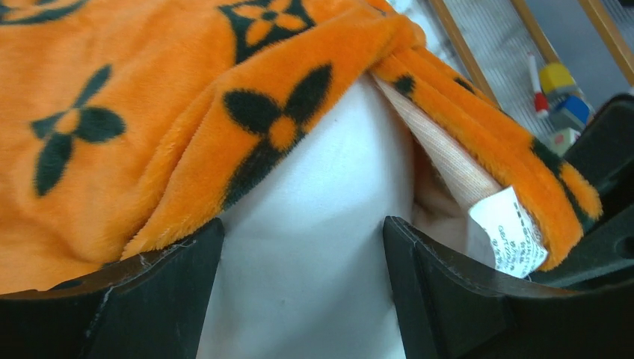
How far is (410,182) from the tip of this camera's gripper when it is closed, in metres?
0.055

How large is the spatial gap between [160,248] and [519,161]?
133 millimetres

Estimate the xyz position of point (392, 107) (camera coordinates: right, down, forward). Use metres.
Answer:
(0.034, -0.036, 0.152)

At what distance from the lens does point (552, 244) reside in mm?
121

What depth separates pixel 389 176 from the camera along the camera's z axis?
5.85 inches

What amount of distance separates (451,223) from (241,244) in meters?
0.091

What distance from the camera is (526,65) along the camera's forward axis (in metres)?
0.530

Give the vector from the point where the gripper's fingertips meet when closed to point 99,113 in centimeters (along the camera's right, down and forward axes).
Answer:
(-9.6, -5.1, 0.1)

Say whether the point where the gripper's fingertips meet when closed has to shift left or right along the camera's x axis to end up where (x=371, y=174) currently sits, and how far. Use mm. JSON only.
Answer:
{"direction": "right", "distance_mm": 30}

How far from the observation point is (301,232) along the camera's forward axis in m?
0.140

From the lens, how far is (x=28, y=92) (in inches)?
6.72

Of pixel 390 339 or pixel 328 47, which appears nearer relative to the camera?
pixel 328 47

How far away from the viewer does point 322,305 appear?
0.143 m

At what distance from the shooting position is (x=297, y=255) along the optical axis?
0.463 feet

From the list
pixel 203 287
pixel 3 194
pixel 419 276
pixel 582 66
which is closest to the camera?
pixel 419 276

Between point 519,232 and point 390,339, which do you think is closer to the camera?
point 519,232

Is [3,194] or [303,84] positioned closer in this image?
[303,84]

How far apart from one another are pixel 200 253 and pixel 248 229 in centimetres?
2.6

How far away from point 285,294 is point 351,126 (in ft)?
0.260

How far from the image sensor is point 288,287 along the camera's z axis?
0.463ft

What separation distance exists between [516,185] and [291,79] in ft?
0.311

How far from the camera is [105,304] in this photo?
2.58 inches

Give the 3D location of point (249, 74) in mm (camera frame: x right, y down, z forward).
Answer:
(-27, -41, 123)

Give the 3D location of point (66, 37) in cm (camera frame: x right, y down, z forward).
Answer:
(-14.5, -8.3, 18.2)

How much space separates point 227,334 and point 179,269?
5.3 centimetres

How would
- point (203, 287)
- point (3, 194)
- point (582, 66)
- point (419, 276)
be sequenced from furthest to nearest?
point (582, 66)
point (3, 194)
point (203, 287)
point (419, 276)

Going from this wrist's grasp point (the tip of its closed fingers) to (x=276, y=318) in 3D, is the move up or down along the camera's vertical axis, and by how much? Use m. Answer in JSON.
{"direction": "down", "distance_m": 0.040}
